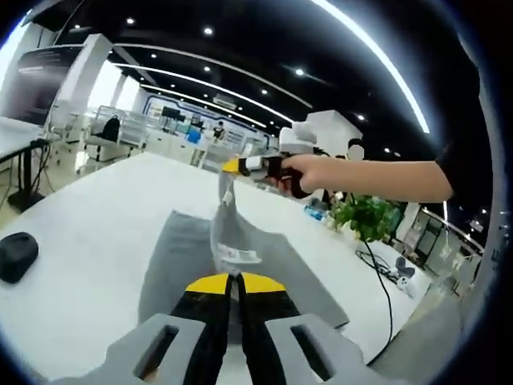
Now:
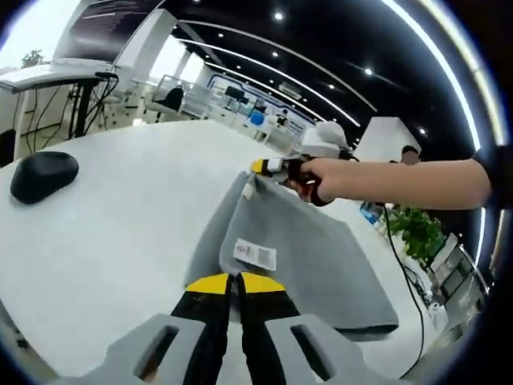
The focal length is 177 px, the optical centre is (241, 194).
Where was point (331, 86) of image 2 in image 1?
[264, 92]
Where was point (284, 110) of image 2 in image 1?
[220, 122]
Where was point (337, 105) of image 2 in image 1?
[272, 108]
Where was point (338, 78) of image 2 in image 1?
[272, 83]
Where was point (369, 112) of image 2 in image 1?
[305, 110]
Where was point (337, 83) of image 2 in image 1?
[271, 88]
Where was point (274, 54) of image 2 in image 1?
[206, 69]
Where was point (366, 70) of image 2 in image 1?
[298, 70]
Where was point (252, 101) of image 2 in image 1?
[188, 117]
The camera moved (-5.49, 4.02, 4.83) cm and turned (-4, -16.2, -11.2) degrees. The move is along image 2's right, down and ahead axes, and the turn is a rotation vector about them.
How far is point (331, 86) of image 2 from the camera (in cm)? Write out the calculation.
Match in image 1: (264, 92)
Lens distortion: too large to triangulate
Estimated depth: about 358.2 cm
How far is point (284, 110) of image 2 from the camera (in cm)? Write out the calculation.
Match in image 1: (220, 122)
Lens distortion: too large to triangulate
Estimated depth: about 532.6 cm
